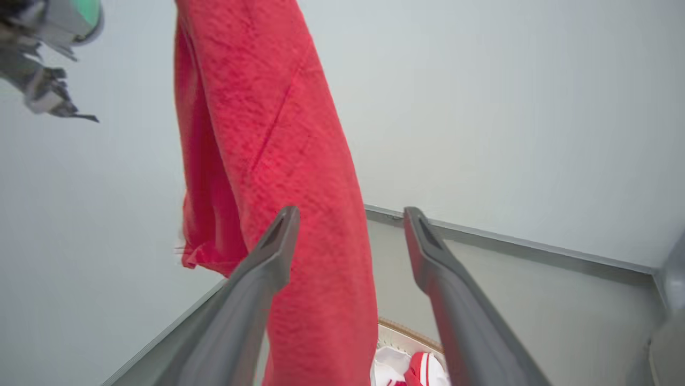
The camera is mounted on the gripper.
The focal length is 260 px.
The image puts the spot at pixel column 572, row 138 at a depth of 507 mm.
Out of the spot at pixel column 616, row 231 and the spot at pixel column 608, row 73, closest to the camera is the spot at pixel column 608, row 73.
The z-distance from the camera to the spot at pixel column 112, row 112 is 438 mm.
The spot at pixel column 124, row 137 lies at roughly 458 mm from the camera.
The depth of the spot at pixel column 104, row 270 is 464 mm.
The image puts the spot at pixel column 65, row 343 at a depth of 426 mm.
